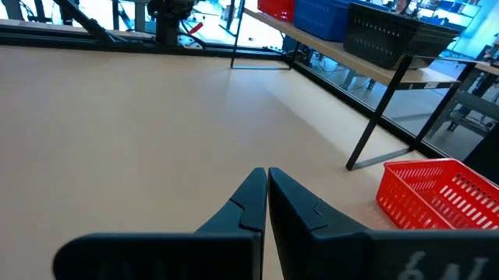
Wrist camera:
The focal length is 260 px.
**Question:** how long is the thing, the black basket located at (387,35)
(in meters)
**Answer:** 0.127 meters

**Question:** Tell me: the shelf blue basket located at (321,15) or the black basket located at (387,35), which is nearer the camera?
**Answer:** the black basket

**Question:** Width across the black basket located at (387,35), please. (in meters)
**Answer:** 0.065 meters

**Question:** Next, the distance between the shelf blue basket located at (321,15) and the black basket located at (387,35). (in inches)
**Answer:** 4.9 inches

